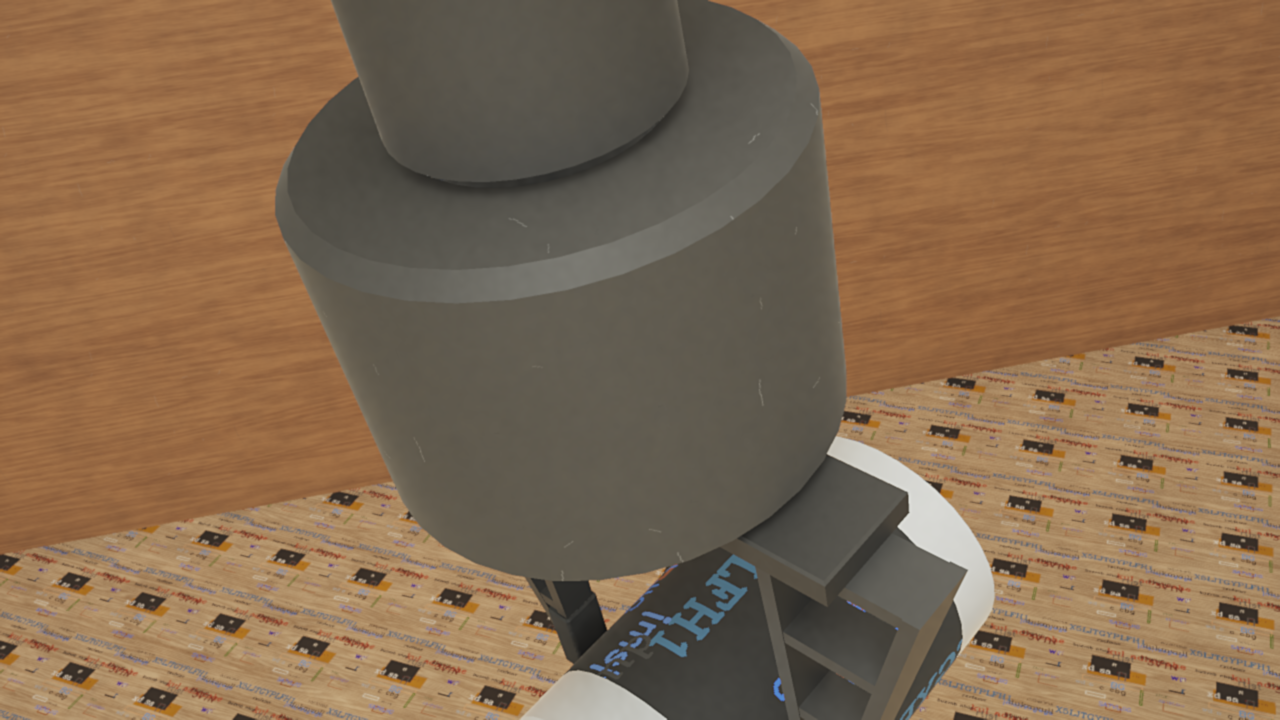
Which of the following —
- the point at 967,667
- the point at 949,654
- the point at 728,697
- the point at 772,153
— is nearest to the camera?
the point at 772,153

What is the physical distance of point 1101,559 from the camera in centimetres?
179.6

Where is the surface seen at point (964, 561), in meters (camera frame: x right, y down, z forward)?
(0.078, 0.049, 0.297)

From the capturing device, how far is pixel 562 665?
5.610 feet

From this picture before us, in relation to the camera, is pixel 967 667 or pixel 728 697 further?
pixel 967 667

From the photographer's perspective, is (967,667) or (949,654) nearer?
(949,654)

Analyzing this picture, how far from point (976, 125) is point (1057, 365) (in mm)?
512

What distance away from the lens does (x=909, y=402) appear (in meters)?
2.16

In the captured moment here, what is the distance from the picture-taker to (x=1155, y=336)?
2.26 m

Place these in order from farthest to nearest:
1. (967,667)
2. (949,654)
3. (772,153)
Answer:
(967,667), (949,654), (772,153)

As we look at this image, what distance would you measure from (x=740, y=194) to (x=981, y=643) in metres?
1.64

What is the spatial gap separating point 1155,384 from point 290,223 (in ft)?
7.19

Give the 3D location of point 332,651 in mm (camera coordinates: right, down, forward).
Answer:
(-442, 419, 1770)

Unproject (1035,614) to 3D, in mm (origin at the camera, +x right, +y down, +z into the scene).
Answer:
(551, 355, 1715)

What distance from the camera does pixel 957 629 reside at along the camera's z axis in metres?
0.30

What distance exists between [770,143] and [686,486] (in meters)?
0.05

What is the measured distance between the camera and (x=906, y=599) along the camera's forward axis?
188 millimetres

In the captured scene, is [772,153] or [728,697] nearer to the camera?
[772,153]

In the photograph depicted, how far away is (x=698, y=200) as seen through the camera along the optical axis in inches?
6.20

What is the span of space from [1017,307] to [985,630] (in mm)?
685

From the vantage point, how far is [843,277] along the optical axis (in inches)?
81.13

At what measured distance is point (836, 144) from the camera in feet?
6.33

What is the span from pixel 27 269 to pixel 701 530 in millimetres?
1835
